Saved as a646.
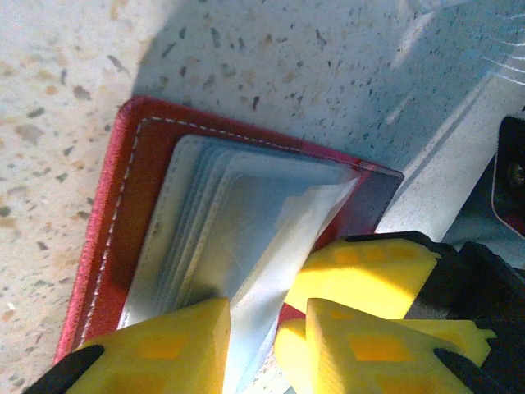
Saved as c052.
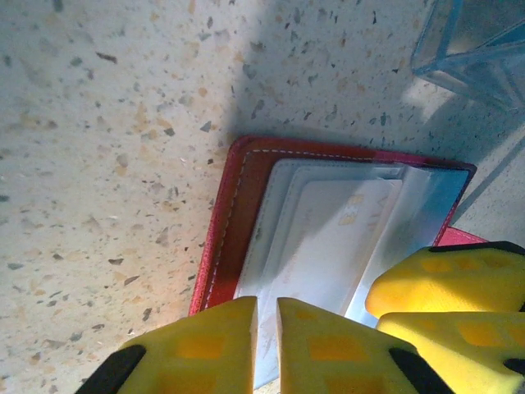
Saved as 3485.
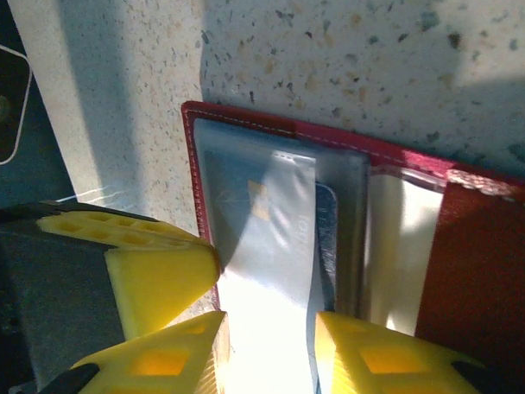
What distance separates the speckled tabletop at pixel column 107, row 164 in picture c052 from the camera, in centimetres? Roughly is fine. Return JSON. {"value_cm": 6}
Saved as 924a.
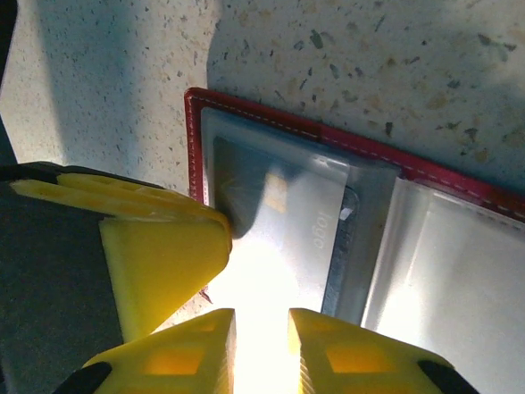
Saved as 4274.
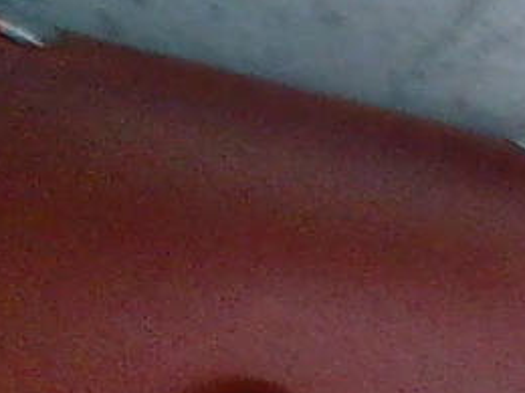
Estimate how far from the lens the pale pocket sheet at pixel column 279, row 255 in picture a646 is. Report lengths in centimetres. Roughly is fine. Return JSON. {"value_cm": 11}
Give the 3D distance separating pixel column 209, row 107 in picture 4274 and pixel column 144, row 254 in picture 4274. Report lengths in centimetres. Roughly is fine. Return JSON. {"value_cm": 2}
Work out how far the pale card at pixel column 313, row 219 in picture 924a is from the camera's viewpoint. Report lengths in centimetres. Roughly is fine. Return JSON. {"value_cm": 10}
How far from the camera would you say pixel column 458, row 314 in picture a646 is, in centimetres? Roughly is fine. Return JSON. {"value_cm": 14}
